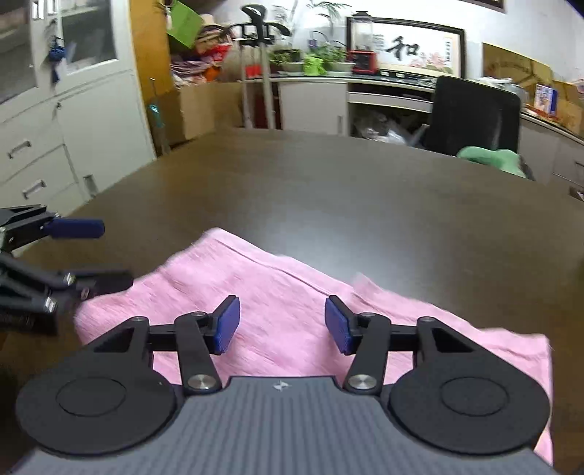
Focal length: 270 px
1. does the surface at 291,61 sit further than 300 centimetres away from the lens
(yes/no)
no
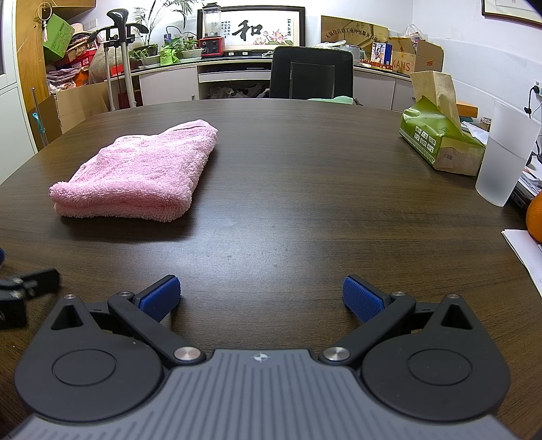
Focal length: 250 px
2. does the surface at 115,320 sit further than 20 centimetres away from the lens
(yes/no)
no
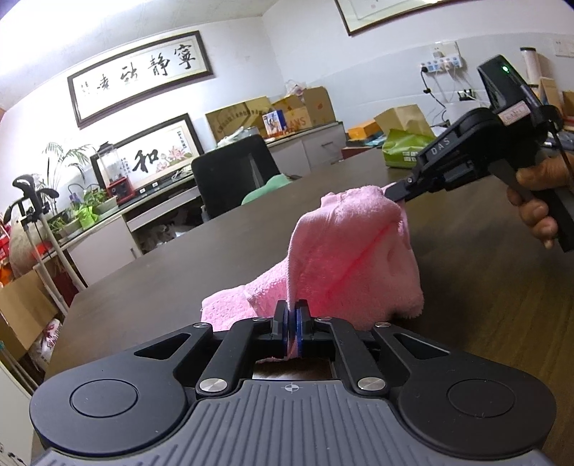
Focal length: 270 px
3. does the surface at 166,225 sit further than 200 centimetres away from the lens
(yes/no)
no
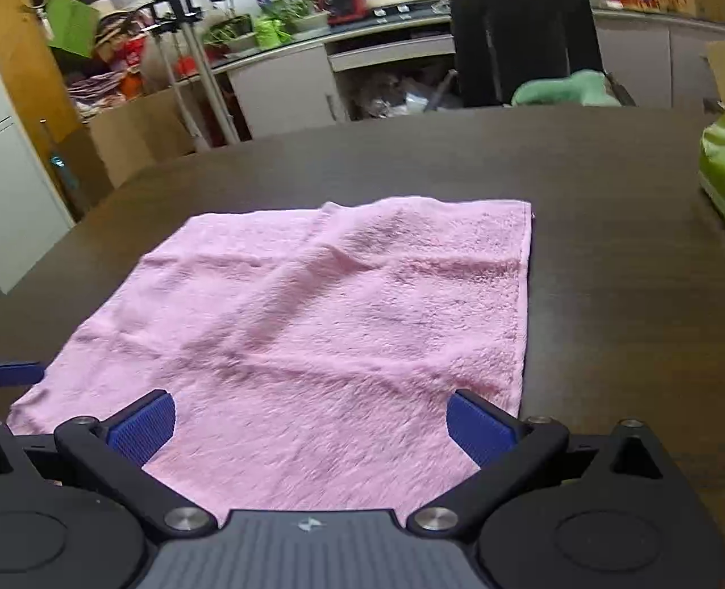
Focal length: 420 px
4. does the surface at 13,38 sit further than 60 centimetres away from the lens
(yes/no)
yes
